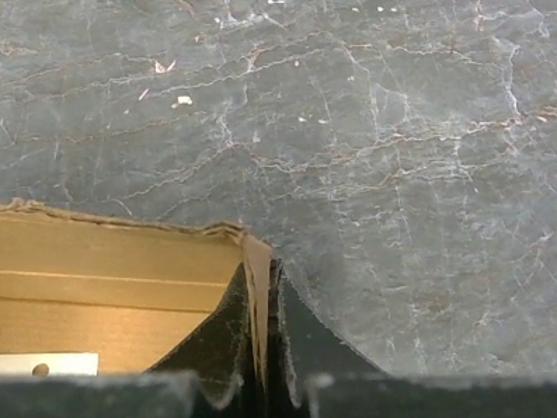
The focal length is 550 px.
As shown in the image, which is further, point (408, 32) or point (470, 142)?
point (408, 32)

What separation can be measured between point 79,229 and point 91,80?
154 mm

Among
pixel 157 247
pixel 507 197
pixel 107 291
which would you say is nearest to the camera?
pixel 157 247

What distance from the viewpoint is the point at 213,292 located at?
226 millimetres

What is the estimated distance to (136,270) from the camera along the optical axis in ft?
0.68

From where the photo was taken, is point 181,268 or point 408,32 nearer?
point 181,268

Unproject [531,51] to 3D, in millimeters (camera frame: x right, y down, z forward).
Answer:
(131, -82, 285)

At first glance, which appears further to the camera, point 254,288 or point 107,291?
point 107,291

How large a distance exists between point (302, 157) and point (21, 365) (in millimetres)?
169

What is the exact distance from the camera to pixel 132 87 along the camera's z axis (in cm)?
29.9

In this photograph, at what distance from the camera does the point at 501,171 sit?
10.55 inches

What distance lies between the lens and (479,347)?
0.25 metres

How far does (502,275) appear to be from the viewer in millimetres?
254

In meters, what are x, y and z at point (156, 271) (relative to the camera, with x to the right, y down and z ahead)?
(-0.046, 0.023, 0.206)

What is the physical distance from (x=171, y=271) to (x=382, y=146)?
0.424 feet

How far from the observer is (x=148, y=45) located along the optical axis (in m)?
0.30

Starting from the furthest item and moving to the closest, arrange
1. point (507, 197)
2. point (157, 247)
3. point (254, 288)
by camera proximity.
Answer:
point (507, 197) → point (157, 247) → point (254, 288)

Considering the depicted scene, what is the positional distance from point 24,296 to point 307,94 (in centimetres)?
17.3

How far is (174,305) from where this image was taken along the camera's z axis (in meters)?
0.25

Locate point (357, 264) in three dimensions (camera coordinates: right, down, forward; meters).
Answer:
(0.037, 0.026, 0.261)

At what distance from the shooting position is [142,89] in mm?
298

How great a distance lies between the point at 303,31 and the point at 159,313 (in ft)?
0.55

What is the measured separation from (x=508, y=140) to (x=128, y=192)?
7.60 inches
